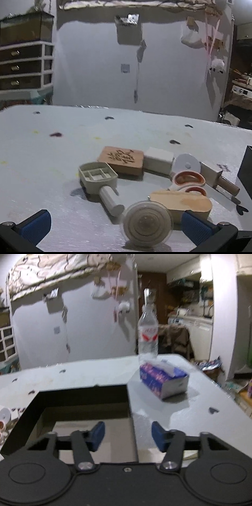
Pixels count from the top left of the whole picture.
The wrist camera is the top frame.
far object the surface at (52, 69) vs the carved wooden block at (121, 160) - the surface at (52, 69)
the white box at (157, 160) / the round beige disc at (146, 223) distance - 6.1 inches
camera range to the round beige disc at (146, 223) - 7.2 inches
